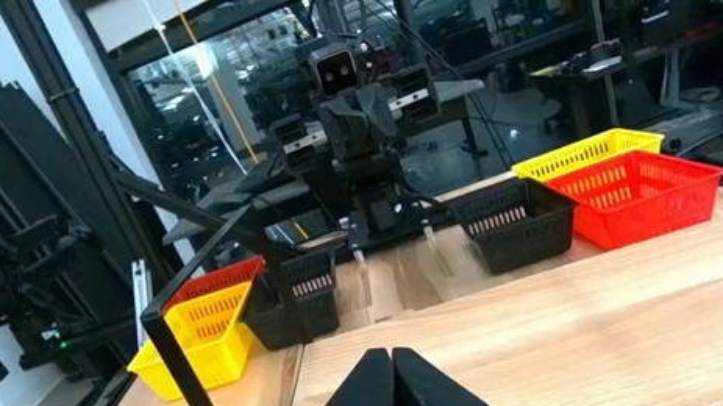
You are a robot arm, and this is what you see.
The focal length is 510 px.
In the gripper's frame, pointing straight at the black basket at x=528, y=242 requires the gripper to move down.
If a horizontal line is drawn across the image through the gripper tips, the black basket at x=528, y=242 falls above it.
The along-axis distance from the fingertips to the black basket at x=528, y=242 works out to 15.7 in.
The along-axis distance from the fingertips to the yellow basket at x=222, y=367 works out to 14.2 in.
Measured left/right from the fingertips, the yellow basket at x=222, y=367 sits 5.5 in to the left.
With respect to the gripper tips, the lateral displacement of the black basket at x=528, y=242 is 6.7 in to the right.
